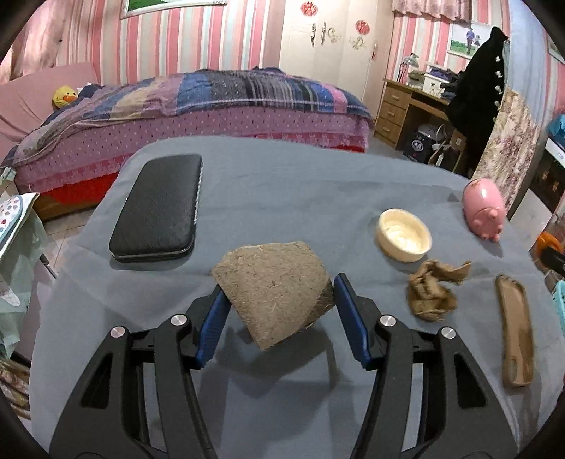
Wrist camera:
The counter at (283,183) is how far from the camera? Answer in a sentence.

The counter at (283,183) has a depth from the camera of 246 mm.

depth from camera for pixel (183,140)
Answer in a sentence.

The distance between the camera and pixel (183,140) comes out to 302 mm.

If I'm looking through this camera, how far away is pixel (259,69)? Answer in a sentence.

Relative to the camera, pixel (259,69) sits at a depth of 2209 mm.

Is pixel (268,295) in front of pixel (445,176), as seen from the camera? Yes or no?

yes

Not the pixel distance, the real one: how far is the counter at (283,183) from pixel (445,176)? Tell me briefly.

Straight-line distance, the counter at (283,183) to pixel (445,176): 345 mm.

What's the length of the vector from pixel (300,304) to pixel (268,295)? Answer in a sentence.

The distance of pixel (300,304) from pixel (268,295) is about 17 mm.

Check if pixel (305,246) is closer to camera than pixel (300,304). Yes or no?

no

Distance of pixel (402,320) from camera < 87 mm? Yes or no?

no

